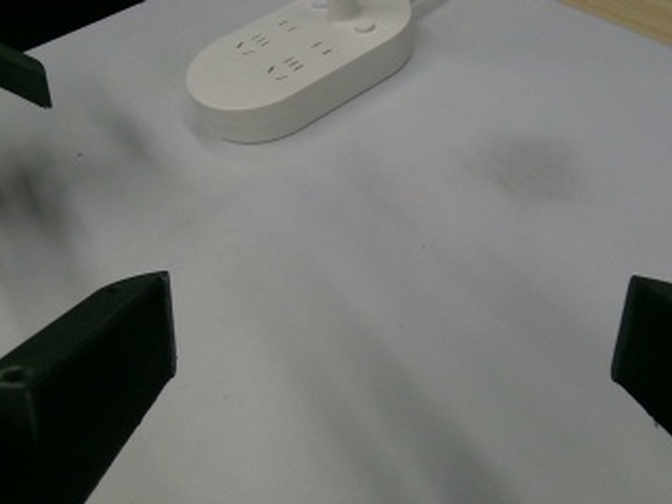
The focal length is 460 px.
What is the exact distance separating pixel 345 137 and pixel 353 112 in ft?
0.09

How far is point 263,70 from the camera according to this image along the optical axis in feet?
1.03

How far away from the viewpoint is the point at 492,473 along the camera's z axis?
18.3cm

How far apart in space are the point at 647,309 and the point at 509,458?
13.0 cm

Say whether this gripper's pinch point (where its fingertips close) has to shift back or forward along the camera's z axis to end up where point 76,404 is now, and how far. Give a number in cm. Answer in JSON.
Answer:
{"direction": "back", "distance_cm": 4.7}

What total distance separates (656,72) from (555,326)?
8.31 inches

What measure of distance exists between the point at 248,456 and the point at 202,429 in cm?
2.7

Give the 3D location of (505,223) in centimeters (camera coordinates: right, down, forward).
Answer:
(9.4, -1.6, 25.0)

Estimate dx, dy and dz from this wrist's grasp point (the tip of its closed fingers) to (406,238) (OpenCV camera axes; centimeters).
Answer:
(2.8, -1.4, 14.3)

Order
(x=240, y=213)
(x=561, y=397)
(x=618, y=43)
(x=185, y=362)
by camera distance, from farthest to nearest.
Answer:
(x=618, y=43)
(x=240, y=213)
(x=185, y=362)
(x=561, y=397)

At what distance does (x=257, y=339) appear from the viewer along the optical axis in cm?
23.4

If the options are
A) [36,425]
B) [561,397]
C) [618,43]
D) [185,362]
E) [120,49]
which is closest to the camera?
[36,425]

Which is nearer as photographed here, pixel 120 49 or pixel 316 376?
pixel 316 376

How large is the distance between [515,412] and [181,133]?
28.5 centimetres

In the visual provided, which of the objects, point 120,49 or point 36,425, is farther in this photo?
point 120,49

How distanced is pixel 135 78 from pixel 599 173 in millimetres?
360

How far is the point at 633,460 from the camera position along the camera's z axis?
17.7cm

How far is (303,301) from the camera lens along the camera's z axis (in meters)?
0.24

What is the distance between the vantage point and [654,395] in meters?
0.08

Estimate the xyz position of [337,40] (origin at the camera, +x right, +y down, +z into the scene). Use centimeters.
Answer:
(0.1, -15.0, 32.2)

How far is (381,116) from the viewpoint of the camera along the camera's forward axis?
0.32 m

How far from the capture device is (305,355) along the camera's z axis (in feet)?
0.74

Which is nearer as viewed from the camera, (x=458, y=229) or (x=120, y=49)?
(x=458, y=229)

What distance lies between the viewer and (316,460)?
19.7cm

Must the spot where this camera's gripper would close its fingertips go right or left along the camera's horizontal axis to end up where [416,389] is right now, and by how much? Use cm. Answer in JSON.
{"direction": "right", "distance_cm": 2.6}

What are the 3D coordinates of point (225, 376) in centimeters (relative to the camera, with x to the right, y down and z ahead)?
(-5.4, 6.1, 22.5)

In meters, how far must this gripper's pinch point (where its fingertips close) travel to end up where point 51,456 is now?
0.07
